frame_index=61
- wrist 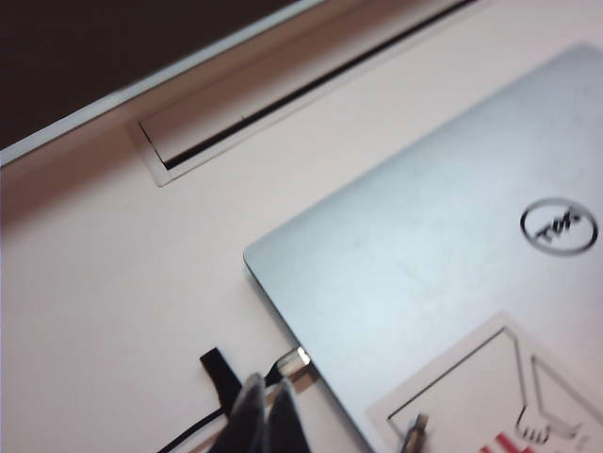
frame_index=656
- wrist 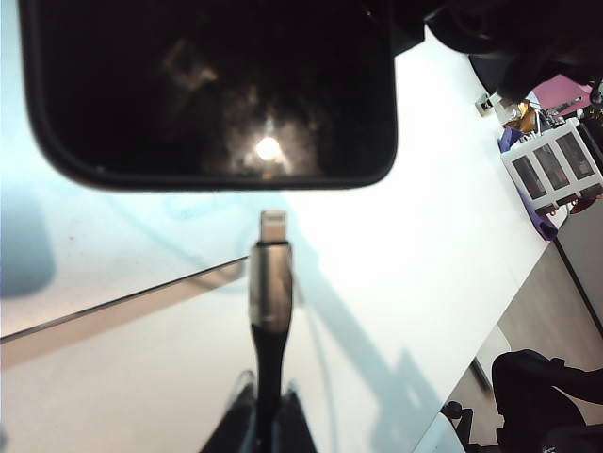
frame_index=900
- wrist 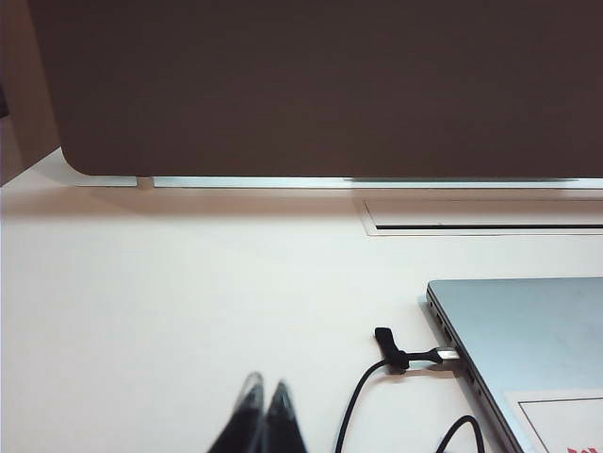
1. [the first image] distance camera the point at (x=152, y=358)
~279 mm
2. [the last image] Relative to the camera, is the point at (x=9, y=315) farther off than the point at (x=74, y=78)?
no
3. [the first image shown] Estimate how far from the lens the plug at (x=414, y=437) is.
~195 mm
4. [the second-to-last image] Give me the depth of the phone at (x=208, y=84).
~85 mm
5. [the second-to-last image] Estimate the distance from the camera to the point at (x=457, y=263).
~577 mm
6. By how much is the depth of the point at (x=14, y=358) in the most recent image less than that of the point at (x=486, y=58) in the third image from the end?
69 mm
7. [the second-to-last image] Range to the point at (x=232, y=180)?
~87 mm
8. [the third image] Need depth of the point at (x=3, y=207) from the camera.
~564 mm
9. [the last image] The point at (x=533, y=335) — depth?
~335 mm
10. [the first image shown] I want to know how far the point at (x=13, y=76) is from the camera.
~393 mm
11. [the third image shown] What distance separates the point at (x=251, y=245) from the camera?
~491 mm
